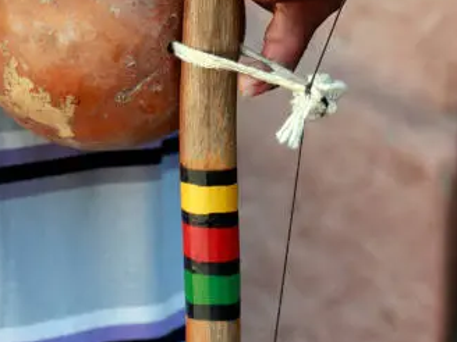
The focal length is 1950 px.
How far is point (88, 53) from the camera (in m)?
1.04
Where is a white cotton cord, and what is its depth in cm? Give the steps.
Position in the image: (277, 75)
Edge pixels: (173, 42), (333, 113)
Apparent span = sqrt((333 - 173)^2 + (113 - 42)^2) = 175 px
Actual span: about 9.2 cm
Depth = focal length * actual span / apparent span = 1950 * 9.2 / 175 = 102.5 cm
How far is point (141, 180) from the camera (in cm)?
119.0
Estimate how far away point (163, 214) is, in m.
1.22
